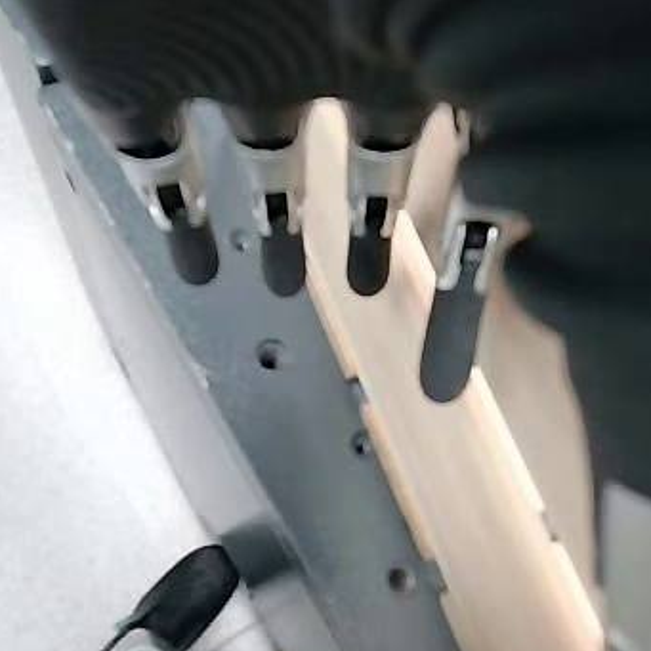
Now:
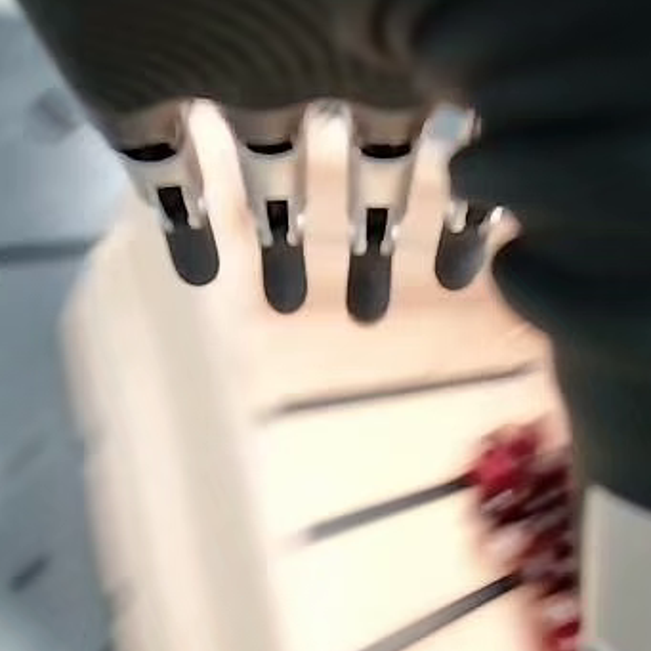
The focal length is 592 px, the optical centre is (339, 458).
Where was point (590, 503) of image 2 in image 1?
on the gripper
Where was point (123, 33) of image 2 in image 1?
on the gripper
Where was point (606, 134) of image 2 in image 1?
on the gripper
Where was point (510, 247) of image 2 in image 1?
on the gripper
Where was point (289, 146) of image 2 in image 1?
on the gripper
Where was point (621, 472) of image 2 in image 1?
on the gripper
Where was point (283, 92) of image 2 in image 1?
on the gripper
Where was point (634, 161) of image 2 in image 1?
on the gripper
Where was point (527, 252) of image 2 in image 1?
on the gripper
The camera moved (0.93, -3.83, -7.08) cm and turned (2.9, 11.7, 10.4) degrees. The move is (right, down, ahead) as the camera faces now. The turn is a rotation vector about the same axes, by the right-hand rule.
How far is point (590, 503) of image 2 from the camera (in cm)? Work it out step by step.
Match in image 1: it moves with the camera, so can't triangulate
Depth ≈ 7.5 cm
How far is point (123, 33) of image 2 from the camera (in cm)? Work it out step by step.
Match in image 1: it moves with the camera, so can't triangulate
Depth ≈ 6.9 cm
